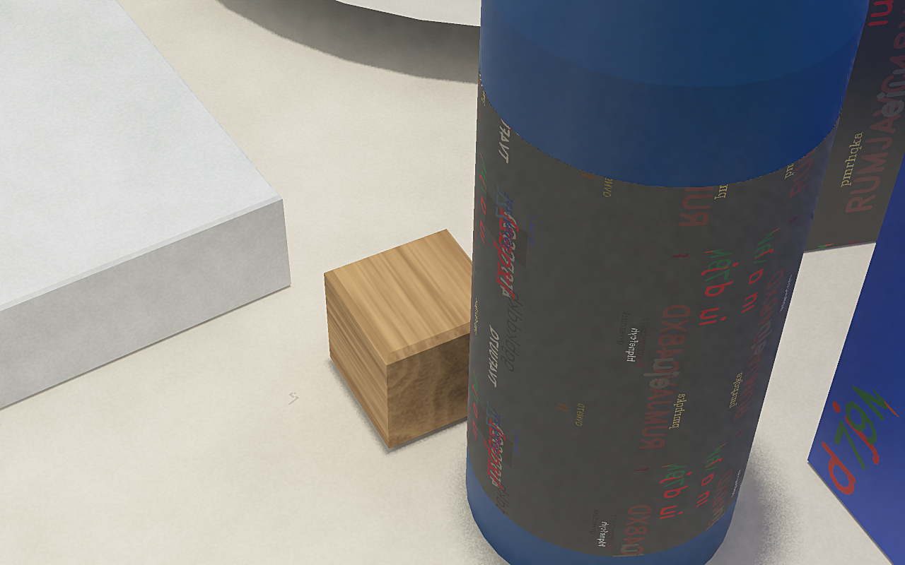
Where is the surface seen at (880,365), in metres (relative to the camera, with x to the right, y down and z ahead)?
(0.081, 0.016, 0.261)

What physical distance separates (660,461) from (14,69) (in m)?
0.197

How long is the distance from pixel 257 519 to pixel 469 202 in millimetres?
108

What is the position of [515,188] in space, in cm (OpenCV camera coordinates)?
(1.0, -1.4, 21.1)

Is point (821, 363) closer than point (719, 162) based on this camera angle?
No

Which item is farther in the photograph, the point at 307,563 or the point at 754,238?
the point at 307,563

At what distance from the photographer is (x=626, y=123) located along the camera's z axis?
18.9 cm

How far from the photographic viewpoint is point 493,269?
0.229 metres

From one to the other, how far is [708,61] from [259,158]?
203mm

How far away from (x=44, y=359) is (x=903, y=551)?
0.185 meters

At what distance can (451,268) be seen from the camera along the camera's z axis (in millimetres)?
295

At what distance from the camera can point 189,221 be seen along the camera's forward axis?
0.306 m

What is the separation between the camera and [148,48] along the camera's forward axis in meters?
0.351

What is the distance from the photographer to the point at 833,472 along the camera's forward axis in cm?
28.8

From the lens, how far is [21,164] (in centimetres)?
31.9

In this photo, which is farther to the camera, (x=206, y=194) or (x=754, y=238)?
(x=206, y=194)

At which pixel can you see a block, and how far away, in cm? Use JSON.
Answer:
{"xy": [404, 334], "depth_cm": 28.1}

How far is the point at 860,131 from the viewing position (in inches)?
12.49
